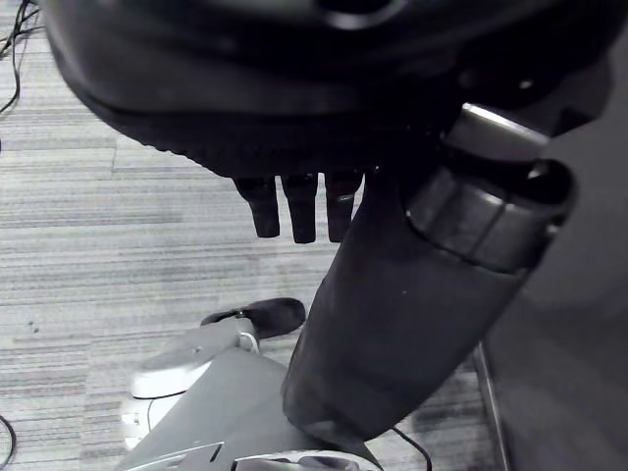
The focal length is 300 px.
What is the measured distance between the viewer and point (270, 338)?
0.585 m

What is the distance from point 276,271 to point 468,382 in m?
0.451

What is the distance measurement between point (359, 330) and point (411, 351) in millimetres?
13

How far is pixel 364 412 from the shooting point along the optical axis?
0.328 ft

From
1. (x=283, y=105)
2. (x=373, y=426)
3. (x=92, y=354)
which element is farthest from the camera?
(x=92, y=354)

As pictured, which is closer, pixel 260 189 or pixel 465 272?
pixel 465 272

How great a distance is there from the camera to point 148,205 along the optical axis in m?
0.630

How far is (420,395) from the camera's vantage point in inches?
2.91

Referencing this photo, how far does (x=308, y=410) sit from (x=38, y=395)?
26.91 inches

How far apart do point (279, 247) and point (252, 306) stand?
13.4cm

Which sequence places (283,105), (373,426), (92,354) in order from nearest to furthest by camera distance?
(283,105)
(373,426)
(92,354)

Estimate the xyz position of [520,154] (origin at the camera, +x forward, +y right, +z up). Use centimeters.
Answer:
(4.6, 3.0, 1.4)

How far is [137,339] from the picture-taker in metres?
0.562

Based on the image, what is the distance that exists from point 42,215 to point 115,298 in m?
0.238

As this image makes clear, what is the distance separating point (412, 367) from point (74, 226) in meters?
0.761

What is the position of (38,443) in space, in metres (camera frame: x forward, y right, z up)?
(0.503, -0.509, -0.343)

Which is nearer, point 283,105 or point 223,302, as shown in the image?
point 283,105

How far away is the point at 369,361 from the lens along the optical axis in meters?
0.077

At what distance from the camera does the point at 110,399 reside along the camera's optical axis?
53.2 centimetres

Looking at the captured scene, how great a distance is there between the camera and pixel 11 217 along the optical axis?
59.1 cm

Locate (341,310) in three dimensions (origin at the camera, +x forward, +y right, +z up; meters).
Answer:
(0.076, 0.003, -0.016)

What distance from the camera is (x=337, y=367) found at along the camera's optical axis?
0.086m

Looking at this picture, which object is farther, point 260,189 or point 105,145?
point 105,145
